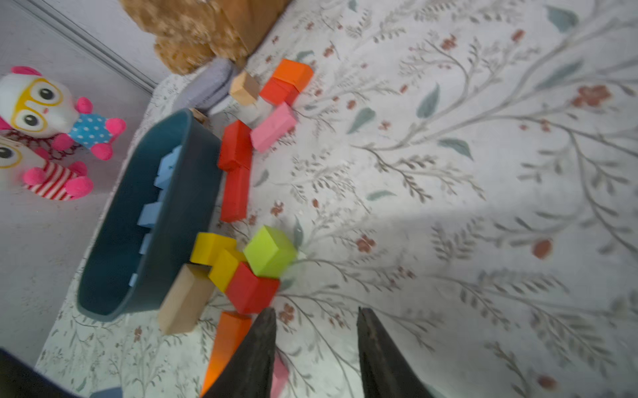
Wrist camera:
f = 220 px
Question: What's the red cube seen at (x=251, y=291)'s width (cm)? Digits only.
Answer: 3.9

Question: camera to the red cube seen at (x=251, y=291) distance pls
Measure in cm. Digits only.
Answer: 18.3

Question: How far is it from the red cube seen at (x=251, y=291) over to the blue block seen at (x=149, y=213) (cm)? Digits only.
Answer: 23.8

